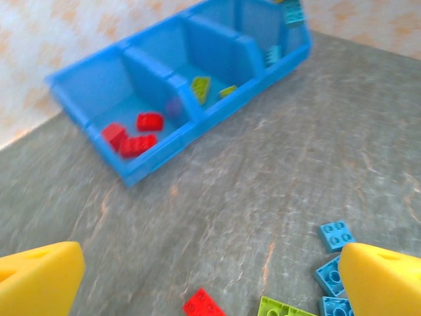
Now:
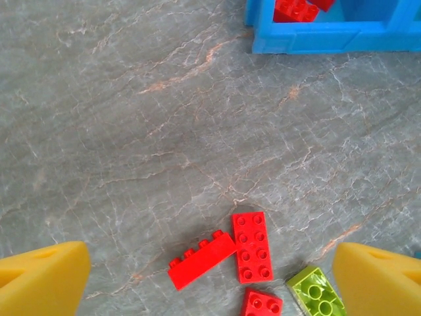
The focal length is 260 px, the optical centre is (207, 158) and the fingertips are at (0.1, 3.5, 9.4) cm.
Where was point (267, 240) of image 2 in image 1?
[219, 307]
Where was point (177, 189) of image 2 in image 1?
out of view
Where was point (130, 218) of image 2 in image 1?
out of view
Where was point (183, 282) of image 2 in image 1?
out of view
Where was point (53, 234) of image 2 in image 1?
out of view
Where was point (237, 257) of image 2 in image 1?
out of view
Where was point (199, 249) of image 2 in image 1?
out of view
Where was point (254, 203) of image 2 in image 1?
[195, 285]
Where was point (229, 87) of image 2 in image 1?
[129, 219]
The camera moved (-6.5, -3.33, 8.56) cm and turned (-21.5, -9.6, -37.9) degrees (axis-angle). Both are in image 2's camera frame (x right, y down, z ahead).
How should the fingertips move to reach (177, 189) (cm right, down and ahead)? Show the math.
In image 1: out of view, so can't triangulate
Depth ~ 27.6 cm
Right of the camera = (x - centre x) * depth / focal length = (177 - 207) * 27.6 / 260 = -3.2 cm
Down from the camera = (y - centre y) * depth / focal length = (189 - 158) * 27.6 / 260 = 3.3 cm
From the fingertips = (right, down, depth) - fingertips = (-3.2, 3.3, 27.6) - (0.1, 3.5, 9.4) = (-3.3, -0.2, 18.2) cm
Would closing now pinch that exact spot? no
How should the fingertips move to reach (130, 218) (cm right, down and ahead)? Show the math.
In image 1: out of view, so can't triangulate
Depth ~ 26.6 cm
Right of the camera = (x - centre x) * depth / focal length = (130 - 207) * 26.6 / 260 = -7.9 cm
Down from the camera = (y - centre y) * depth / focal length = (218 - 158) * 26.6 / 260 = 6.1 cm
From the fingertips = (right, down, depth) - fingertips = (-7.9, 6.1, 26.6) - (0.1, 3.5, 9.4) = (-8.0, 2.6, 17.2) cm
Would closing now pinch that exact spot? no
